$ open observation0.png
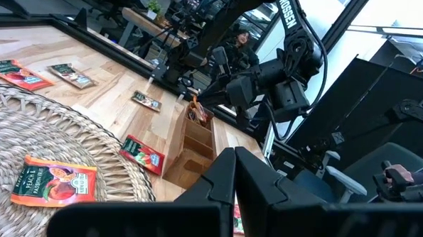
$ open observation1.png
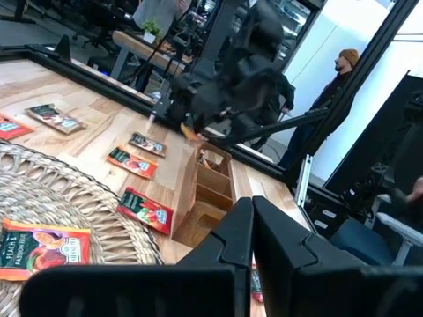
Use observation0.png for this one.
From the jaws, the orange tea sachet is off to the left as seen in the photo.
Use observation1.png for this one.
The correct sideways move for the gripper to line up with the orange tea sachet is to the left.
